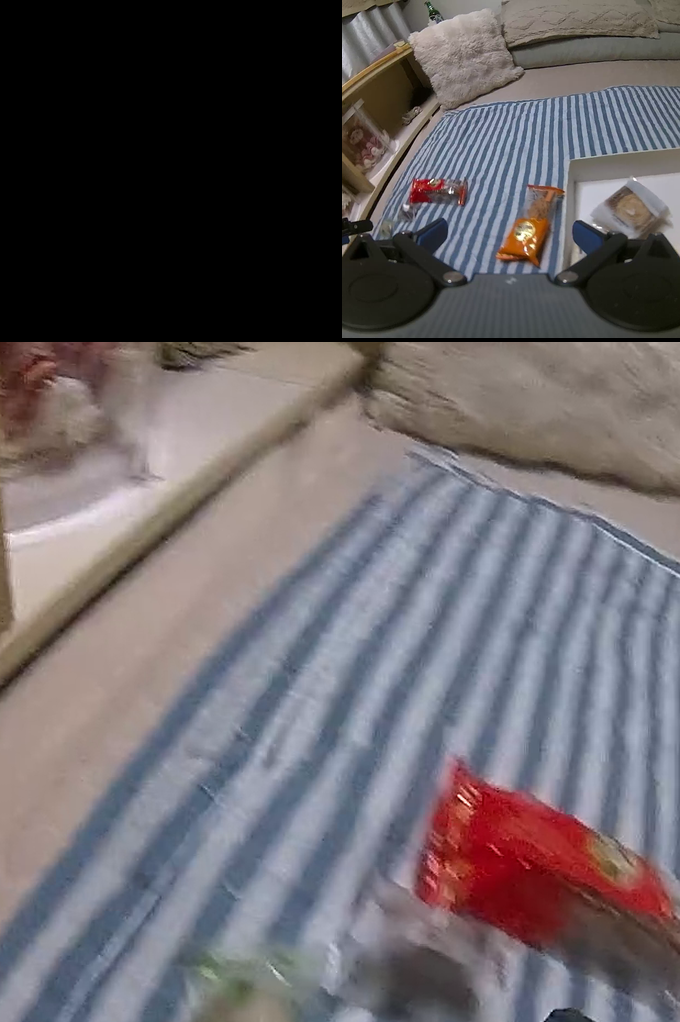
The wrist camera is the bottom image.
(1) Please report the distance between the lens and the dark wrapped sweet seen at (x=415, y=974).
Solution: 0.238 m.
(2) What depth would a depth sensor at the camera report for the spot at (x=7, y=650)?
Solution: 0.311 m.
(3) From where the camera sits, does the spot at (x=335, y=515) lie nearer than the red packet seen at (x=558, y=887)?
Solution: No.
(4) How far away from the viewer does the spot at (x=64, y=908) sit?
Solution: 0.242 m.
(5) The spot at (x=632, y=361) and the spot at (x=558, y=611): which of them is farther from the lens?
Solution: The spot at (x=632, y=361).
(6) Can you tell how far the spot at (x=363, y=982) is from the camera?
Solution: 0.239 m.
